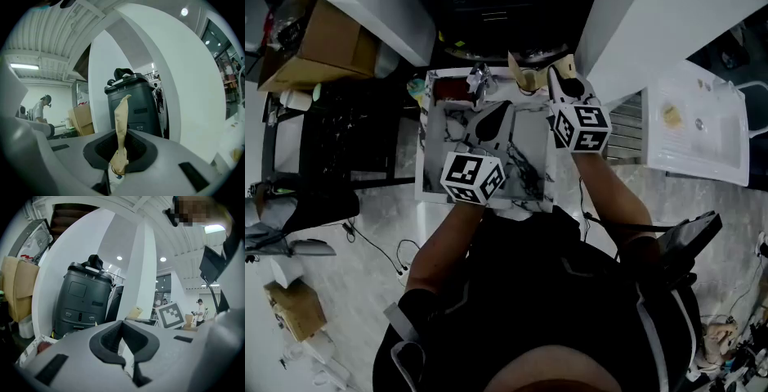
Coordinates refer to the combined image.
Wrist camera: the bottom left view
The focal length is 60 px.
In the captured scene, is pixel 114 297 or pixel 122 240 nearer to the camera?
pixel 114 297

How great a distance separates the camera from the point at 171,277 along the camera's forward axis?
4.249m

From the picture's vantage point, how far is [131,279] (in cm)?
50.8

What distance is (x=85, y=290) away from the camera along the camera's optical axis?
0.493 metres

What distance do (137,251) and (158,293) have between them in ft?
19.318

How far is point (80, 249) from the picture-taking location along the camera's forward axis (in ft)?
2.449

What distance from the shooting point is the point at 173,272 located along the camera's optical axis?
4.055 metres

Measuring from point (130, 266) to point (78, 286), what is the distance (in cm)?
55.7

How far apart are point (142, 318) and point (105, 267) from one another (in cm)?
635.0

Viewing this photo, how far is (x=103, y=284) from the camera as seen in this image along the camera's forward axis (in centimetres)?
59.8

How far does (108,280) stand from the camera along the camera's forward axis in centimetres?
62.3

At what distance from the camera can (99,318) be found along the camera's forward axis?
0.570 m

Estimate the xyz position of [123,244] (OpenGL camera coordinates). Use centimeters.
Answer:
(13.6, 365.1, -359.5)

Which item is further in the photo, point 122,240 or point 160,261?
point 160,261

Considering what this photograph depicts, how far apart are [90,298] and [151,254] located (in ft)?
2.497

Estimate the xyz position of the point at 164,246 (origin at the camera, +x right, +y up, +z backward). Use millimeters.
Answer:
(2955, 3228, -2790)

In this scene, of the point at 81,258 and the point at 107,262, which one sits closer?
the point at 81,258

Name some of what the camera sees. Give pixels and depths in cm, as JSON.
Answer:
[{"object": "dark grey bin", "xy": [82, 299], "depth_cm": 47.5}]
